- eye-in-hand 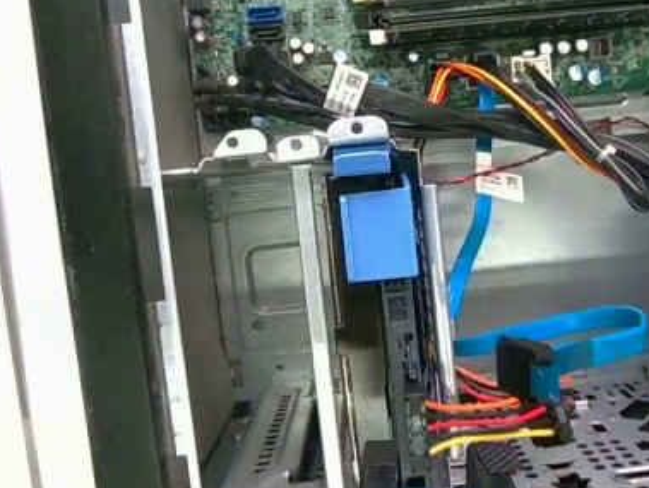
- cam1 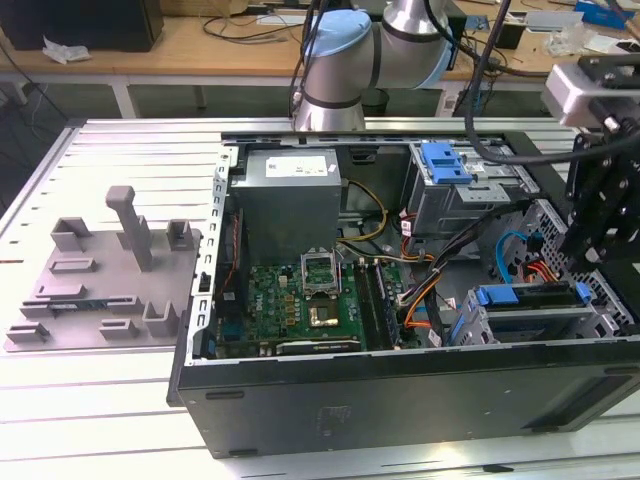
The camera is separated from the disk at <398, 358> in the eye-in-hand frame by 20.8 cm.
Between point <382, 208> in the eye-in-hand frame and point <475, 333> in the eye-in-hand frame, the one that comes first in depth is point <382, 208> in the eye-in-hand frame.
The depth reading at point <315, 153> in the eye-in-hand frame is 19.7 cm.
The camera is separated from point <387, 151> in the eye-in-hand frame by 19.5 cm.
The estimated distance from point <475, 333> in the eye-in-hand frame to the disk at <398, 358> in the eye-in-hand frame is 16.5 cm.
